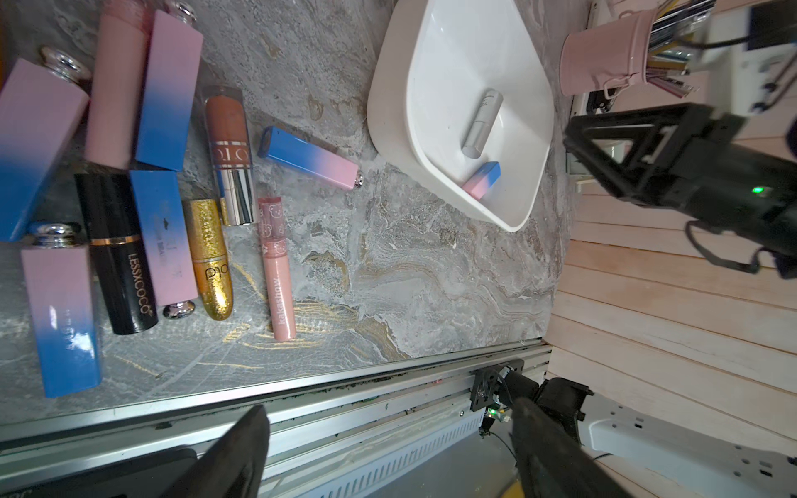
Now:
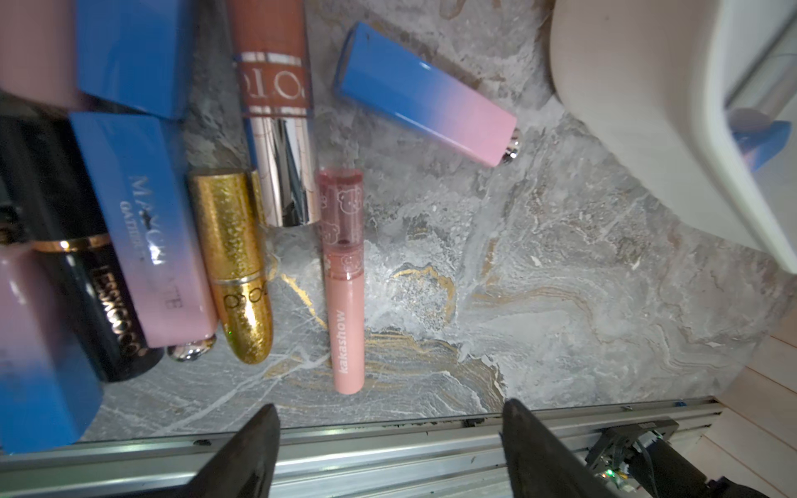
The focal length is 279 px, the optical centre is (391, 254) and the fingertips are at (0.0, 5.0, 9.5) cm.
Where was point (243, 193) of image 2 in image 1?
[215, 209]
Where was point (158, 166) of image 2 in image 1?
[173, 195]
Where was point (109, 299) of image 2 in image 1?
[136, 274]
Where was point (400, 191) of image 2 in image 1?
[303, 207]
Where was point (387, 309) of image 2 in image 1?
[304, 284]
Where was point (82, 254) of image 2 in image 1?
[124, 246]
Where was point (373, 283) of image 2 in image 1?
[294, 266]
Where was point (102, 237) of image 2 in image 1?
[134, 236]
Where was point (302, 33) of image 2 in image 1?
[246, 131]
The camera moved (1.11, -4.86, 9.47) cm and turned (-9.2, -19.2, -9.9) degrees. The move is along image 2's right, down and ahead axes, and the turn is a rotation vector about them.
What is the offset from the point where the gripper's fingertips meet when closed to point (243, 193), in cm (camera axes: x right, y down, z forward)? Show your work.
In image 1: (215, 209)
Lens distortion: small
Without the rotation = (215, 209) rotated by (9.2, 19.2, 9.9) degrees = (334, 151)
Disparity in x = 334 - 243 = 91 px
Pixels from centre = 334 - 391 = -57 px
Depth = (focal length * move right - pixels from centre * move ahead) / disparity = (279 * 1.11 - (-57) * 9.47) / 91 = (309.69 - (-539.79)) / 91 = 849.48 / 91 = 9.3 cm
Right of the camera ≈ -4.9 cm
Down from the camera ≈ -1.9 cm
Offset = (right, down, depth) - fingertips = (-4.9, -1.9, 9.3) - (0.0, 5.0, 9.5) = (-4.9, -6.9, -0.2) cm
If I closed now, would that point be between the fingertips? no
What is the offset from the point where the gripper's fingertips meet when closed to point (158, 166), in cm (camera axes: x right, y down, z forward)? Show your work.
In image 1: (173, 195)
Lens distortion: small
Without the rotation = (173, 195) rotated by (9.2, 19.2, 9.9) degrees = (303, 135)
Disparity in x = 303 - 158 = 145 px
Pixels from centre = 303 - 391 = -88 px
Depth = (focal length * move right - pixels from centre * move ahead) / disparity = (279 * 1.11 - (-88) * 9.47) / 145 = (309.69 - (-833.36)) / 145 = 1143.05 / 145 = 7.9 cm
Right of the camera ≈ -6.6 cm
Down from the camera ≈ -2.3 cm
Offset = (right, down, depth) - fingertips = (-6.6, -2.3, 7.9) - (0.0, 5.0, 9.5) = (-6.6, -7.3, -1.6) cm
If I closed now, would that point be between the fingertips? no
